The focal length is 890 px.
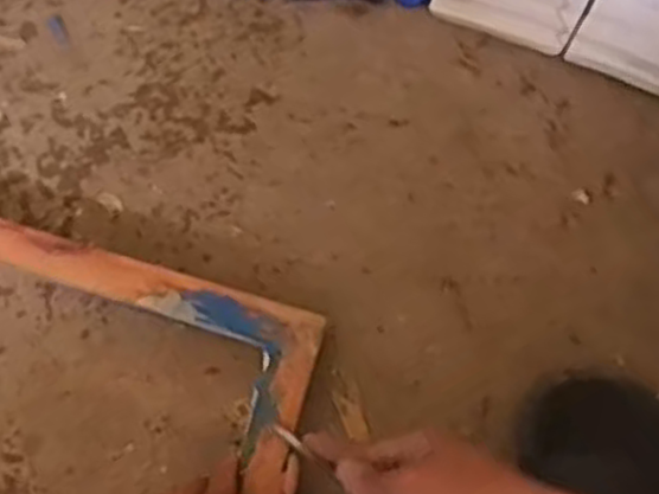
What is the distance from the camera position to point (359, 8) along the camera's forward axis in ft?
2.230

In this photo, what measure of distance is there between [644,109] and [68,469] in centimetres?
48.3

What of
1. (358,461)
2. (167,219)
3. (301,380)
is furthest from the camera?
(167,219)

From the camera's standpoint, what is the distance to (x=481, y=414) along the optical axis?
2.033ft

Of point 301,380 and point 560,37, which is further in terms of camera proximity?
point 560,37

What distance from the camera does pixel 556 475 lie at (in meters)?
0.589

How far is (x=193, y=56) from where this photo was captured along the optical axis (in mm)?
675

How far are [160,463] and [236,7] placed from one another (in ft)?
1.136

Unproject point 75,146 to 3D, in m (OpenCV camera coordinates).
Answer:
(-0.192, -0.076, 0.659)

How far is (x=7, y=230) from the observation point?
0.604 meters

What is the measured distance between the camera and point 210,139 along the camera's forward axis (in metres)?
0.662

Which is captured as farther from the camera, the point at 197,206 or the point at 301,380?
the point at 197,206

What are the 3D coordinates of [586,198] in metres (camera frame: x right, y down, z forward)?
(0.184, -0.035, 0.651)

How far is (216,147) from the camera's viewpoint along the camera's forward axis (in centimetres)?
66.0

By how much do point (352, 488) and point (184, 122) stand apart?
0.986 ft

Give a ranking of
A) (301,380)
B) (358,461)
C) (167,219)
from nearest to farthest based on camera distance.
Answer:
1. (358,461)
2. (301,380)
3. (167,219)

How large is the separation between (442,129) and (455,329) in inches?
5.78

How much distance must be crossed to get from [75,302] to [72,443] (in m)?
0.099

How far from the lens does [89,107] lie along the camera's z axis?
2.180 feet

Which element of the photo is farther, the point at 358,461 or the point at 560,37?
the point at 560,37

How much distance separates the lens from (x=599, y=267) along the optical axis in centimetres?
64.4

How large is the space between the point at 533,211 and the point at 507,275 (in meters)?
0.051

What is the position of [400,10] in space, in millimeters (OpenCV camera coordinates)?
(54, -182, 678)
